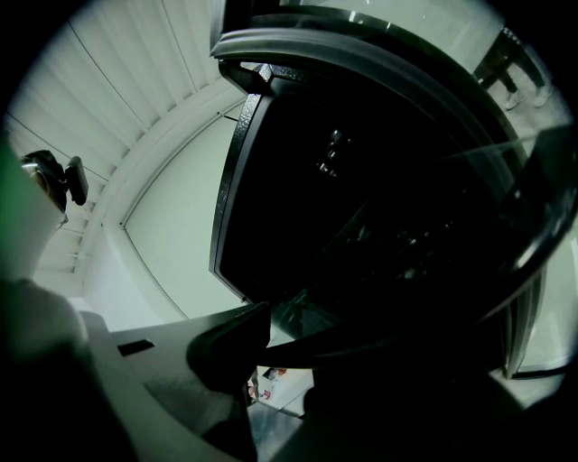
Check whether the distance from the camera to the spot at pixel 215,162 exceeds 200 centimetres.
No.
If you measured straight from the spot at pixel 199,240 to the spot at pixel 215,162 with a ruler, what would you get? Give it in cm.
70.9 centimetres.
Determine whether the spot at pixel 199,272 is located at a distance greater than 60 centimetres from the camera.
Yes.
